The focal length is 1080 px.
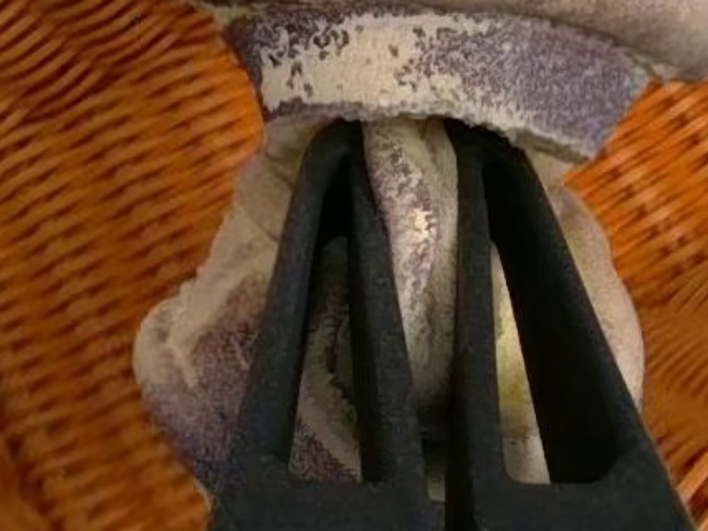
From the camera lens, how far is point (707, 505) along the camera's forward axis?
19.3 centimetres

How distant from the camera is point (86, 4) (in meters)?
0.27

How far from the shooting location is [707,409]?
21.2 cm

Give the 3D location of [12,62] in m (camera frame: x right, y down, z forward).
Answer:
(-0.088, -0.052, 0.270)

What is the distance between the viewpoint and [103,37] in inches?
10.96

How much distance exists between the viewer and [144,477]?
0.27 meters

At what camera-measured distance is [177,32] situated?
290 millimetres

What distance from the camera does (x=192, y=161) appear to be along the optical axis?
28.8cm

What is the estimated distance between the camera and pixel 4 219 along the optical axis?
0.932 ft

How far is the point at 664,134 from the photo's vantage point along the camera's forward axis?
292 mm

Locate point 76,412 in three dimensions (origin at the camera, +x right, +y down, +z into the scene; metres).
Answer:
(-0.071, 0.037, 0.274)

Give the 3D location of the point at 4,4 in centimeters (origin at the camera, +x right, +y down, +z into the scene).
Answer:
(-8.6, -6.4, 25.5)
